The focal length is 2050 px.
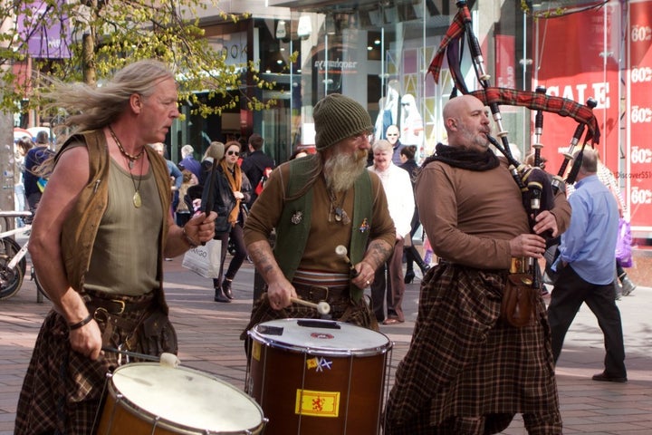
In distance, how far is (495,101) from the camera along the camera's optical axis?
32.9 feet

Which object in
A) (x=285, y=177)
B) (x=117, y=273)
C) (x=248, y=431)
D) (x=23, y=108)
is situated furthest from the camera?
(x=23, y=108)

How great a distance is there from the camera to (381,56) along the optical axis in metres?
36.1

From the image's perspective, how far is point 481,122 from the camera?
31.9 feet

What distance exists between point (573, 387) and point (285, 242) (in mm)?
5769

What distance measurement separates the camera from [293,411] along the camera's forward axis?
7910 mm

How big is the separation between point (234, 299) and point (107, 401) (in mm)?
16951

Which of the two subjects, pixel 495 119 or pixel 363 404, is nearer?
pixel 363 404

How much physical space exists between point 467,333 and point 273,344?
1713 millimetres

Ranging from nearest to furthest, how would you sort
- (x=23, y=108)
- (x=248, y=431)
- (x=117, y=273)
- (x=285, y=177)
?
(x=248, y=431) → (x=117, y=273) → (x=285, y=177) → (x=23, y=108)

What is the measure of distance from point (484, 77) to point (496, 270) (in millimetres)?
950

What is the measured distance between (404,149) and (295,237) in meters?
19.7

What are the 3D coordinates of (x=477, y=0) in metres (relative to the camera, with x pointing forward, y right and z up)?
(31.48, 2.32, 3.32)

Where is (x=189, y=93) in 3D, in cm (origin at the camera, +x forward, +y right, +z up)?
(2427, -161, 146)

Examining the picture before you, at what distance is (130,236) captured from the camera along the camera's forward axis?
730cm

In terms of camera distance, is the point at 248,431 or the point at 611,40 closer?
the point at 248,431

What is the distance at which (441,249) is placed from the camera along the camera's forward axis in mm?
9340

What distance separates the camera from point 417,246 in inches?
1300

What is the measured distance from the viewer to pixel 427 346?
9745 mm

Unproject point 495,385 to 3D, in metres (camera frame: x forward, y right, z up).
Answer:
(9.54, 0.79, -0.78)

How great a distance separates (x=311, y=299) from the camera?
9.04 metres

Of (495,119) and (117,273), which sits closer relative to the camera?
(117,273)

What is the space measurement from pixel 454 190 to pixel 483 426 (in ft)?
3.66
